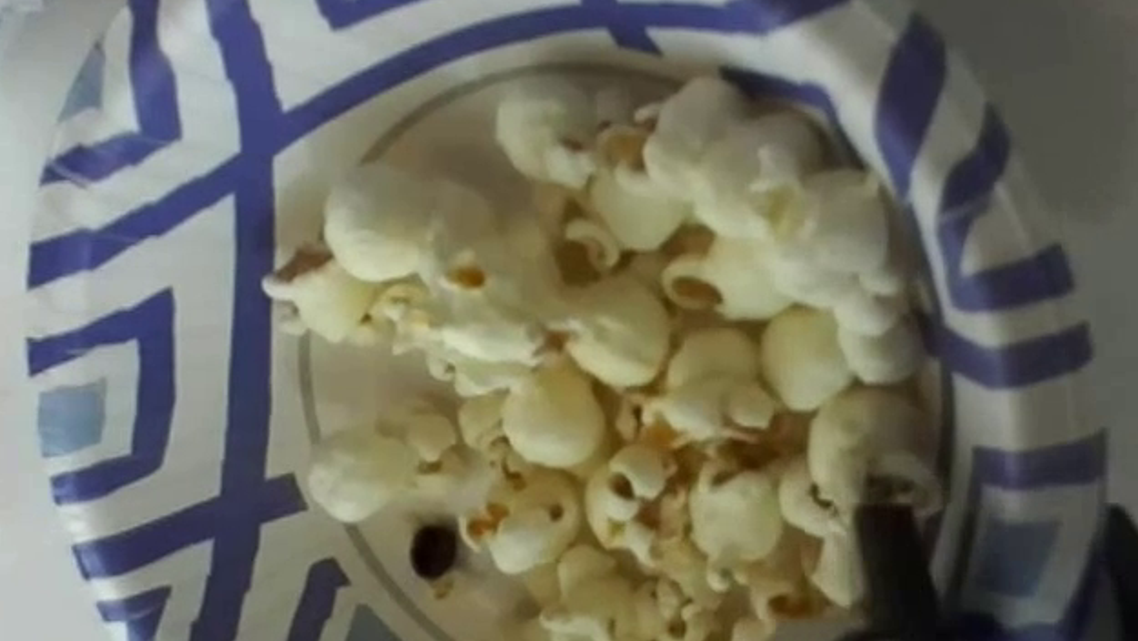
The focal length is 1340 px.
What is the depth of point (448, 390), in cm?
20.6
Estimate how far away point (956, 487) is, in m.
0.16
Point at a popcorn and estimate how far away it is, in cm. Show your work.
Pixel: (807, 372)
Edges: (783, 312), (820, 406)
Apparent span = √((820 − 783)² + (406 − 312)²) = 101 px
Actual span ≈ 1.3 cm
Distance from the camera = focal length × actual span / apparent span = 1340 × 1.3 / 101 = 17.2 cm
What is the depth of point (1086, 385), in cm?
14.7
